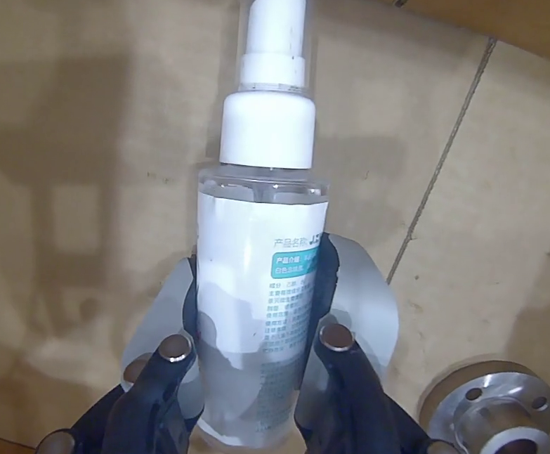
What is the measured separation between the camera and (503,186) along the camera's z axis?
0.388 ft

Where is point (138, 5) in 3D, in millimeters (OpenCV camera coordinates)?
(-43, -69, 107)

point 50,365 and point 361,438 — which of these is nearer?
point 361,438

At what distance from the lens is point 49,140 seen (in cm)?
11.7

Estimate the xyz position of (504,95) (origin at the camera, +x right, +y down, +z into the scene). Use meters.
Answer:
(0.073, -0.042, 0.111)

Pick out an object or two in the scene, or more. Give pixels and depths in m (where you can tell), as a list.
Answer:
- clear spray bottle (267, 126)
- round metal flange (495, 424): 0.121 m

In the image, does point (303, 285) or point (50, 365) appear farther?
point (50, 365)

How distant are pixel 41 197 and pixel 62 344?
0.064 m

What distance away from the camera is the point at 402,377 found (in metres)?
0.137

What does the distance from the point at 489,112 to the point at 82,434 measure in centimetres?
14.5

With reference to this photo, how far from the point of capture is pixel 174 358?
7.8 centimetres

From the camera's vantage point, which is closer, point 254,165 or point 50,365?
point 254,165

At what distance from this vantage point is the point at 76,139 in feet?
0.384

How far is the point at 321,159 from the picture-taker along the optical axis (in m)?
0.118

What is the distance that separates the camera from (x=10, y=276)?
0.129 m

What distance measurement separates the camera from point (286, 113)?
3.60 inches

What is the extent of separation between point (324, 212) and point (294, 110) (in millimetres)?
29

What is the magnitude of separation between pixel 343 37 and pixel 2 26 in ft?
0.363
